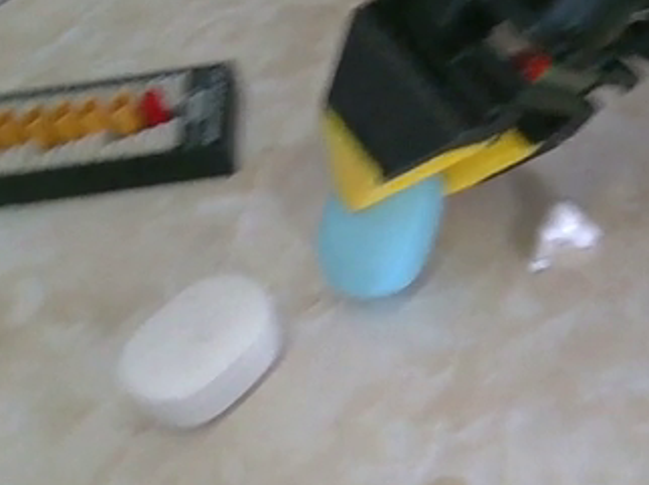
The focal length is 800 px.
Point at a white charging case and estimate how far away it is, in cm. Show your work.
Position in the image: (190, 363)
Opposite edges: (138, 402), (271, 298)
Size in pixels = sqrt((271 - 138)**2 + (402 - 298)**2) = 169 px
True size ~ 5.8 cm
Depth = focal length * true size / size in pixels = 800 * 5.8 / 169 = 27.5 cm
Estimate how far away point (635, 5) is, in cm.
24.1
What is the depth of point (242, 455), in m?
0.275
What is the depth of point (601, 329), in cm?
29.6
